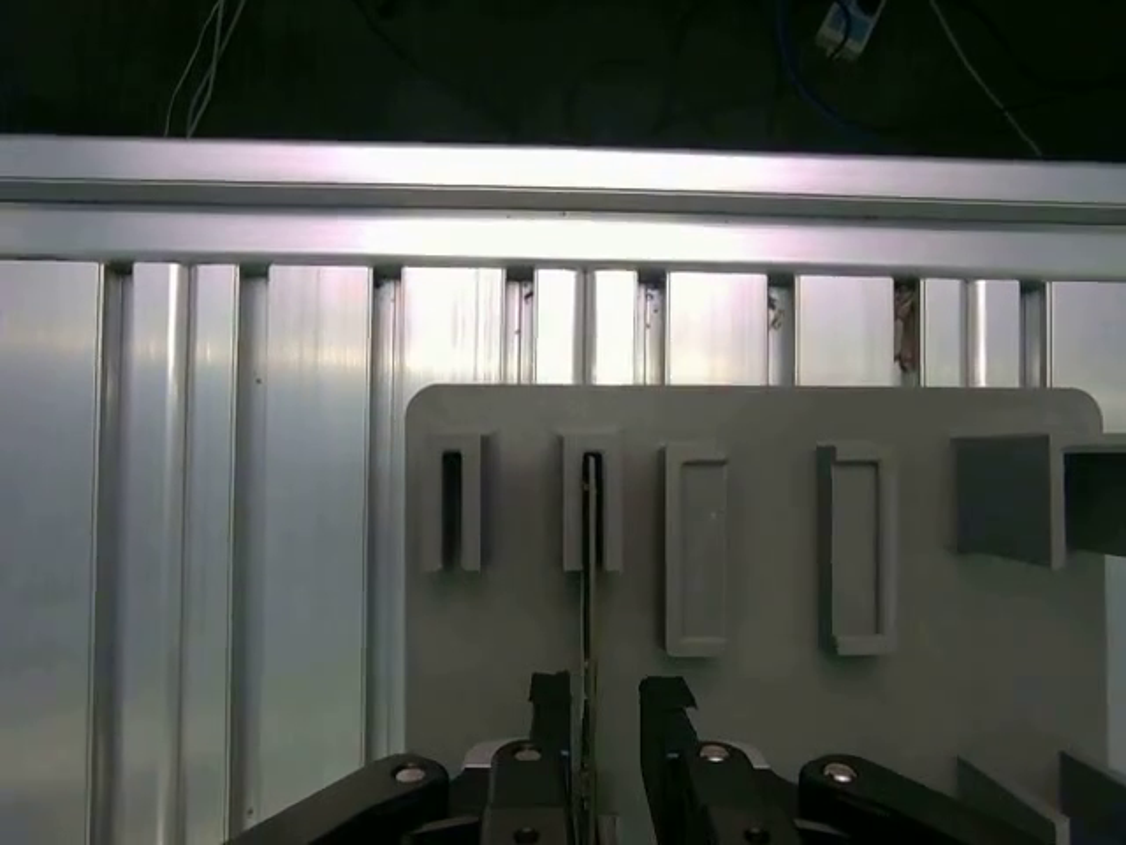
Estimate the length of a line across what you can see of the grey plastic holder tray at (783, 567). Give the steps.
True span ≈ 20.7 cm
Opposite edges: (407, 614), (1104, 614)
Span in the image = 1104 − 407 = 697 px
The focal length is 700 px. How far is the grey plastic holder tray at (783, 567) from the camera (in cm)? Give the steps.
Depth = focal length × true span / span in the image = 700 × 20.7 / 697 = 20.8 cm
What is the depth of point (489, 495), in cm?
19.9
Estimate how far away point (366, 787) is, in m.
0.103
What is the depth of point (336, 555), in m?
0.207
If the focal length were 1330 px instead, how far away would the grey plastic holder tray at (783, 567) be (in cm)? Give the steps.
Depth = focal length × true span / span in the image = 1330 × 20.7 / 697 = 39.5 cm
